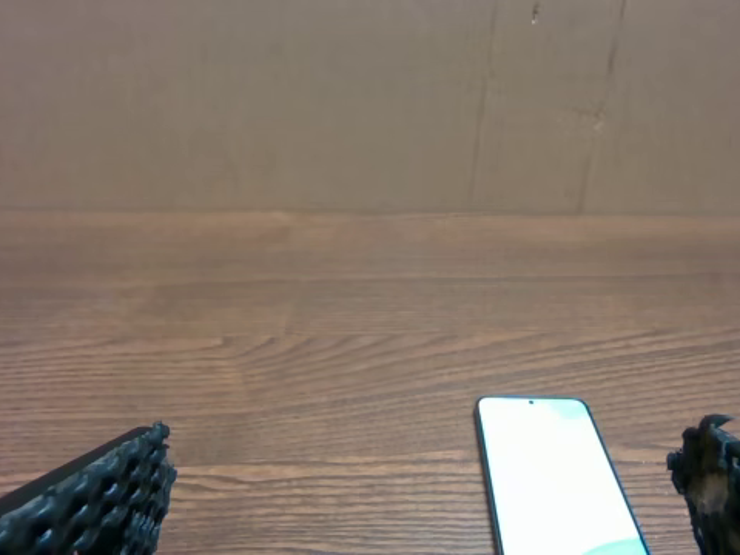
> Is the phone seen at <560, 511> less than 100 mm away from the gripper tips or not?
No.
